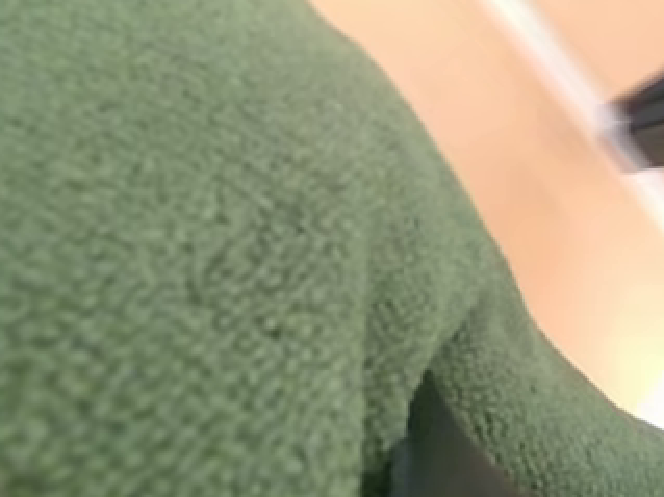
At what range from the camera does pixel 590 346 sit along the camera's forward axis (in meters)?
0.268

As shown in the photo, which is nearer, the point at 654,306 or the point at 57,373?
the point at 57,373

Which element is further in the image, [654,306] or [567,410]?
[654,306]

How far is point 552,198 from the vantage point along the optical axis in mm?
281

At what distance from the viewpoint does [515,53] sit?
0.295 m

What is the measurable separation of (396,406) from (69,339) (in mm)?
38

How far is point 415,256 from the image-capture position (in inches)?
3.95

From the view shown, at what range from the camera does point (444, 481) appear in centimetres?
8.2

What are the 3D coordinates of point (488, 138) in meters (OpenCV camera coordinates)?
(0.055, -0.039, 0.279)

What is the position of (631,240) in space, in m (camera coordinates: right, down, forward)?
(0.110, -0.003, 0.287)

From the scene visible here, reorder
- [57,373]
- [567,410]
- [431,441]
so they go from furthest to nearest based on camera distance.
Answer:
[567,410] → [431,441] → [57,373]

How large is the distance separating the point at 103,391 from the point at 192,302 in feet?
0.038

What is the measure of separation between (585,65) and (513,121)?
48 millimetres

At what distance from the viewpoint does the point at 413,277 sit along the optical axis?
0.325ft

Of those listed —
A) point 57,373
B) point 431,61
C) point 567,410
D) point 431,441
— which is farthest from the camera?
point 431,61

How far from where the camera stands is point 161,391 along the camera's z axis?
0.071 meters

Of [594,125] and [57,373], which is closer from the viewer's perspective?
[57,373]

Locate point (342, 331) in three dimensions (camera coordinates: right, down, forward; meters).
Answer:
(0.001, 0.009, 0.085)

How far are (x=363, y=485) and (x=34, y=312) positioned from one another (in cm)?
3.7

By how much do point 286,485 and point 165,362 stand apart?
0.015m

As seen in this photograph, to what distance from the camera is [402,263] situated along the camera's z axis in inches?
3.89

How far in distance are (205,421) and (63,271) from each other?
18 millimetres

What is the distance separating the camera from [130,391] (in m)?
0.070
